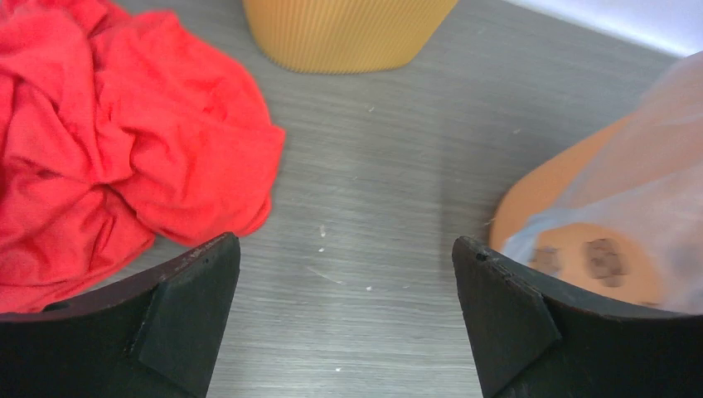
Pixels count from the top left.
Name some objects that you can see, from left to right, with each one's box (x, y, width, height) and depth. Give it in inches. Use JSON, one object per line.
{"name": "red cloth", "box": [0, 0, 284, 313], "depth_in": 10.1}
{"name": "yellow container", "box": [243, 0, 215, 74], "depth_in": 12.7}

